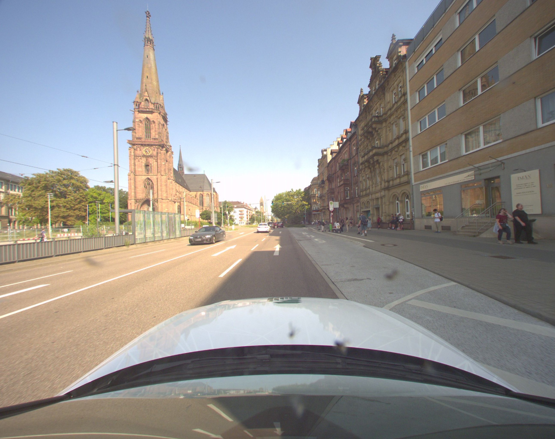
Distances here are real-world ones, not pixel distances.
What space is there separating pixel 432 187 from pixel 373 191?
33.0 ft

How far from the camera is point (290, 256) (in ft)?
30.0

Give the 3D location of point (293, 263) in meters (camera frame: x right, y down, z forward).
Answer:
(0.45, 1.62, 7.56)

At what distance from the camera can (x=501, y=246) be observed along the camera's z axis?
8745mm

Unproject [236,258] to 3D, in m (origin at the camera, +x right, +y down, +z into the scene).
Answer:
(-1.94, 1.71, 8.91)

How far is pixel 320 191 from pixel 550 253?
61391 mm

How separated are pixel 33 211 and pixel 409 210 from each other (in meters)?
82.3

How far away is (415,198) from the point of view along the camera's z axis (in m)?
20.1

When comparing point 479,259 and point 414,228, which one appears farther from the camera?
point 414,228

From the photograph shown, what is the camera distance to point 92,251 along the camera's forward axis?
12.4 m

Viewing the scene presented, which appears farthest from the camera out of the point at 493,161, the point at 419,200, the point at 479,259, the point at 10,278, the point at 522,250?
the point at 419,200

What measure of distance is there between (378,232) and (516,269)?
617 inches

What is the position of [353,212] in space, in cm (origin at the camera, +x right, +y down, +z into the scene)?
(1276, -106, 3695)

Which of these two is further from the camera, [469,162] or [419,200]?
[419,200]

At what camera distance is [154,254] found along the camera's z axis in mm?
11747

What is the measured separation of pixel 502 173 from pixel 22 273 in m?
23.4

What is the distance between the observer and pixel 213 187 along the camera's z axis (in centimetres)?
3480

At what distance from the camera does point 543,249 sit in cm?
767

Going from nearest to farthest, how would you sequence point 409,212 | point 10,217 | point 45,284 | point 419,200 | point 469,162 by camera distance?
point 45,284
point 469,162
point 419,200
point 409,212
point 10,217

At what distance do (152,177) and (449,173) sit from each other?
87899mm

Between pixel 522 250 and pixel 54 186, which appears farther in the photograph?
pixel 54 186

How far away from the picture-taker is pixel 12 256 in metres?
8.77

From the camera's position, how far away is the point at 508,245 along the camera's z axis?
29.5ft
